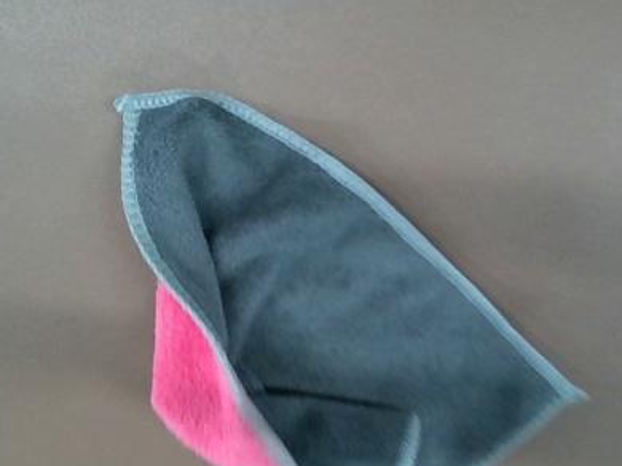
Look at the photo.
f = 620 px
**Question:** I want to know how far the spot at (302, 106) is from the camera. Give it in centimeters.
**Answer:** 24.9 centimeters

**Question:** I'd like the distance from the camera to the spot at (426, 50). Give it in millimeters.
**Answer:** 244 millimeters

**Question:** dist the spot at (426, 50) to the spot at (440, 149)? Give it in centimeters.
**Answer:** 3.8 centimeters

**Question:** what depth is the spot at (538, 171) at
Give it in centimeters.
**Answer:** 25.2 centimeters

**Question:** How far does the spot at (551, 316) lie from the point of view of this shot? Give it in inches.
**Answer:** 10.4 inches

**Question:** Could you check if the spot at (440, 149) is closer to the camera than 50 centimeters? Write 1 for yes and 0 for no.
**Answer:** 1

